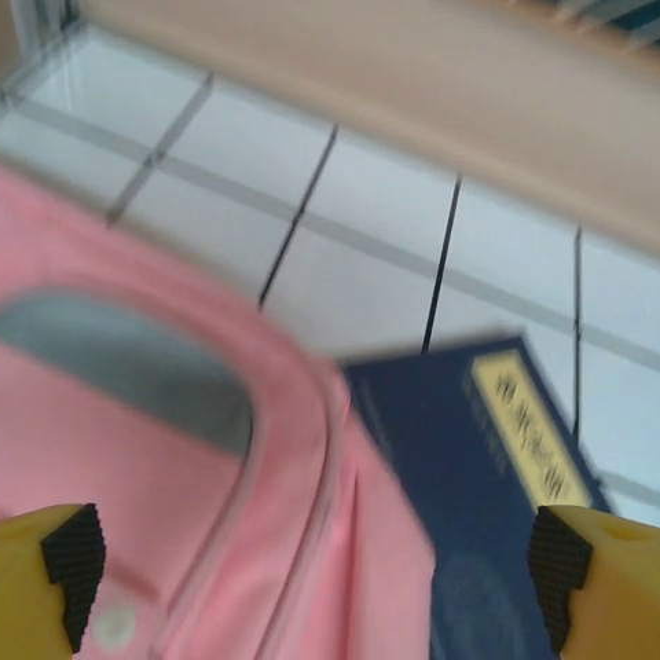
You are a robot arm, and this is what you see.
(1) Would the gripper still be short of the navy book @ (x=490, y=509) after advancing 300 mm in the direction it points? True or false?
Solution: false
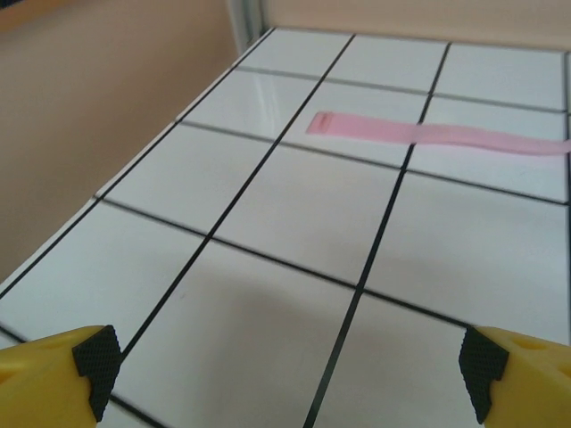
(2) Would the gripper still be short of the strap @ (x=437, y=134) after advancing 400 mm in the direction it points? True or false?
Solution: false
